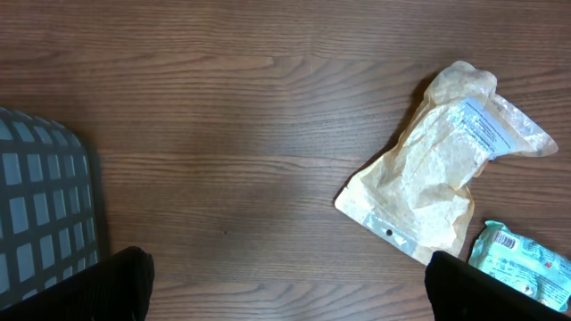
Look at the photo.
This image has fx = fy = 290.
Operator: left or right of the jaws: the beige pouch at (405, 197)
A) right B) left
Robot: A
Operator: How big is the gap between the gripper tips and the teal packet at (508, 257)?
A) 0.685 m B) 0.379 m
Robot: B
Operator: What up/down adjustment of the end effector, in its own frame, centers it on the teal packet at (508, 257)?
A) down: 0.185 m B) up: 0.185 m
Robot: A
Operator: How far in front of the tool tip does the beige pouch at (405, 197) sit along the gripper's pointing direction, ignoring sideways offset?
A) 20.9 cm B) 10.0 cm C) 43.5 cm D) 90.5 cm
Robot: A
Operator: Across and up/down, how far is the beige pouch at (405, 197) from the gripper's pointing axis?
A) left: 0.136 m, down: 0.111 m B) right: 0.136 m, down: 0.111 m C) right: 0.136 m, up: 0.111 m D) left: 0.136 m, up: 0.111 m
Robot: B
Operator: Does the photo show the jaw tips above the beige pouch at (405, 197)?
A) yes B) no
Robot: B
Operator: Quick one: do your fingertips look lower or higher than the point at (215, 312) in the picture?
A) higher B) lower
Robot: A
